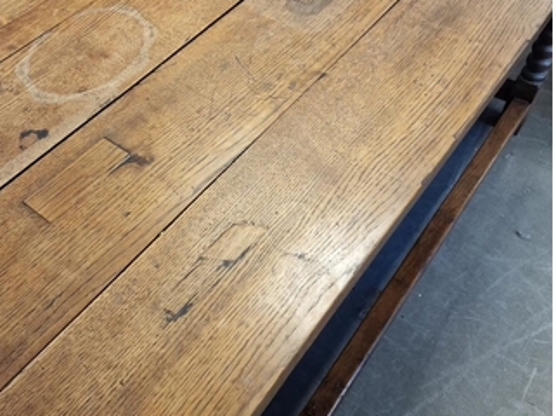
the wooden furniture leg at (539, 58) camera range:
1.8 m
